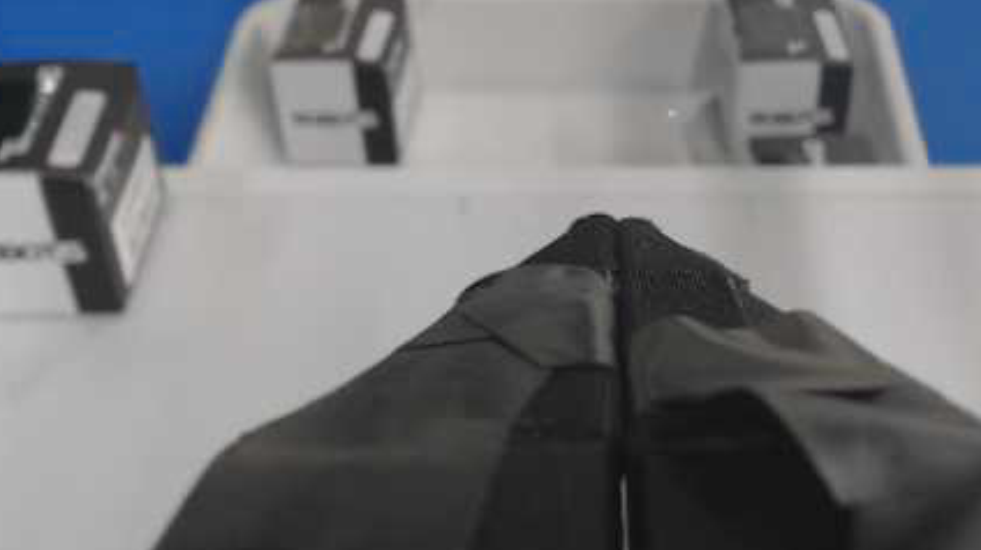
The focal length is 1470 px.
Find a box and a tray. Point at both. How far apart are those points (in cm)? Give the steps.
Box: at (45, 186), depth ≈ 40.4 cm
Tray: at (556, 56), depth ≈ 66.4 cm
Gap in the image plane ≈ 14.0 cm
Depth gap = 66.4 - 40.4 = 26.0 cm
Total distance = √(gap in the image plane² + depth gap²) = √(14.0² + 26.0²) = 29.5 cm
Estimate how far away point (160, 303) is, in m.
0.444
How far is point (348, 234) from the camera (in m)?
0.472
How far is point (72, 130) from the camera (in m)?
0.417
